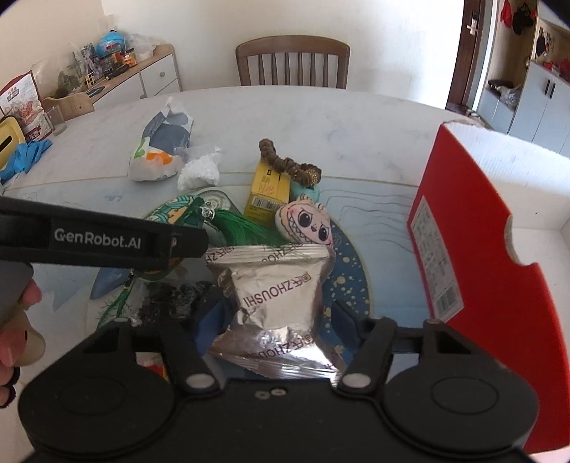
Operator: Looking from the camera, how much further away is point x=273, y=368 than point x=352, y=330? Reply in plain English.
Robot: Taking point x=352, y=330 as the reference, point x=273, y=368 is farther away by 4.1 centimetres.
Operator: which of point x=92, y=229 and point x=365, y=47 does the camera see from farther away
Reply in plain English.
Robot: Ranking point x=92, y=229 and point x=365, y=47 by depth, the farther comes out as point x=365, y=47.
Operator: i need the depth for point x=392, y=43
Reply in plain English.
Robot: In camera coordinates, point x=392, y=43 has a depth of 80.3 centimetres.
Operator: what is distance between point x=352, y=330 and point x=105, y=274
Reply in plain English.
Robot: The real-world distance between point x=352, y=330 and point x=105, y=274 is approximately 22.6 centimetres.
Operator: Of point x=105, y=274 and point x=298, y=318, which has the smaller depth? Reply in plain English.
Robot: Depth-wise, of point x=105, y=274 and point x=298, y=318, the nearer is point x=298, y=318.
